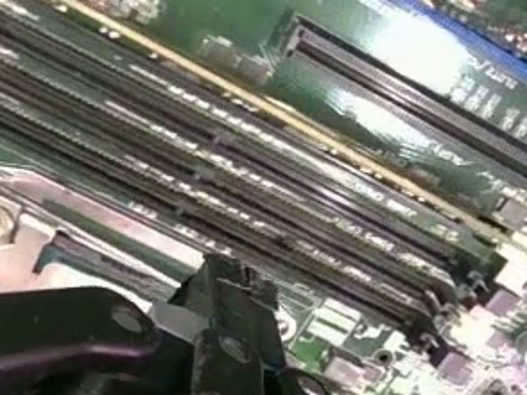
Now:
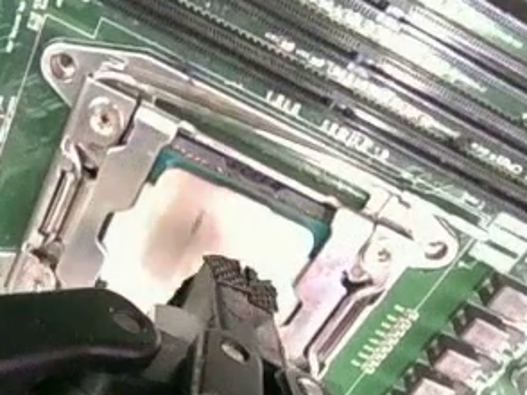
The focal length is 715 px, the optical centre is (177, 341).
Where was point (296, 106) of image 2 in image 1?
[153, 213]
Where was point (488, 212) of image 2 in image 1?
[318, 297]
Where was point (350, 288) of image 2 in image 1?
hidden
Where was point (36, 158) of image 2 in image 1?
out of view
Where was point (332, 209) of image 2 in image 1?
hidden
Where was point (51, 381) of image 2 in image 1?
on the gripper
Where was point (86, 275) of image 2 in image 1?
out of view
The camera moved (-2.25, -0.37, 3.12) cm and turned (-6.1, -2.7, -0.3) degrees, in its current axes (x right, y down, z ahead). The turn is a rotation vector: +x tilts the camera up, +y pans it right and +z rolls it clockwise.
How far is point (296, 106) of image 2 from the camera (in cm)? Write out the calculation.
In image 1: (153, 213)
Lens distortion: small
Without the rotation = (153, 213) rotated by (6.1, 2.7, 0.3) degrees = (187, 133)
Disparity in x = 187 - 296 = -109 px
Pixels from centre = 187 - 177 = 10 px
Depth = (focal length * move right - pixels from centre * move ahead) / disparity = (715 * (-2.25) - 10 * 3.12) / (-109) = (-1608.75 - 31.2) / (-109) = -1639.95 / (-109) = 15.0 cm
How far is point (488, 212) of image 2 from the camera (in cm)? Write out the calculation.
In image 1: (318, 297)
Lens distortion: small
Without the rotation = (318, 297) rotated by (6.1, 2.7, 0.3) degrees = (356, 220)
Disparity in x = 356 - 488 = -132 px
Pixels from centre = 356 - 177 = 179 px
Depth = (focal length * move right - pixels from centre * move ahead) / disparity = (715 * (-2.25) - 179 * 3.12) / (-132) = (-1608.75 - 558.48) / (-132) = -2167.23 / (-132) = 16.4 cm
